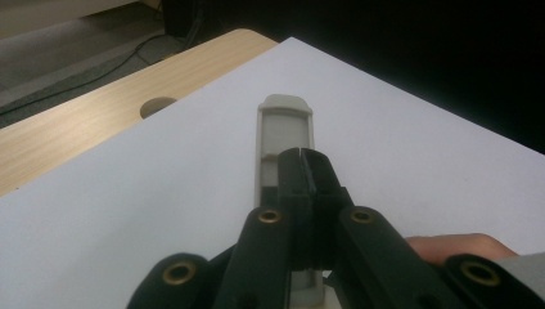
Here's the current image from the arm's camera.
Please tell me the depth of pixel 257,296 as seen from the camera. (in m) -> About 0.050 m
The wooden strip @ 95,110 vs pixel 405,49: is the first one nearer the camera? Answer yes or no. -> Yes
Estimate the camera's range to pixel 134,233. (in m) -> About 0.220 m
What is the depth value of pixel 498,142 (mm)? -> About 363 mm
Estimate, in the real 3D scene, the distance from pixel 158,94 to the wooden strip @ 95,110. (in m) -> About 0.075 m
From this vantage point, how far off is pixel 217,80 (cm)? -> About 36.5 cm
